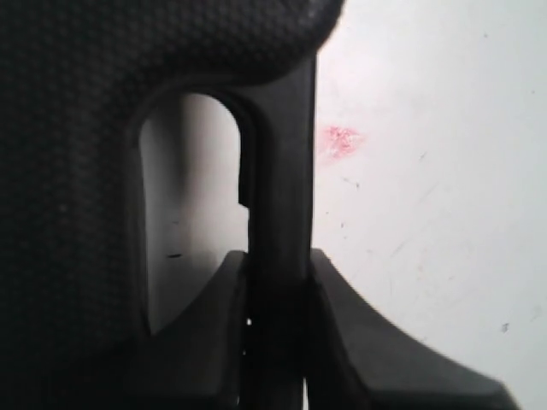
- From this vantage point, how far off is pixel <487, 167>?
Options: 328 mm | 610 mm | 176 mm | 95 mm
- 176 mm
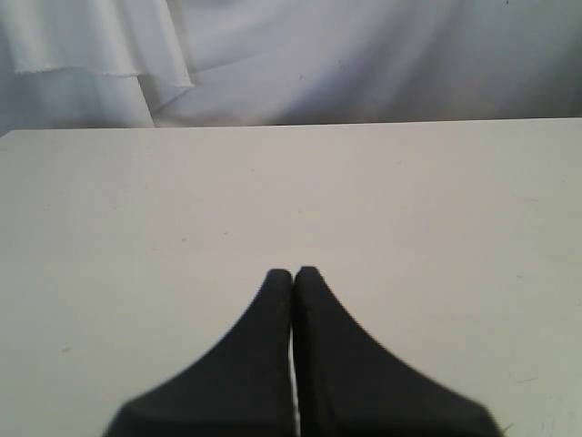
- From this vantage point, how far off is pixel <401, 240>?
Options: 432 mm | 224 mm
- 432 mm
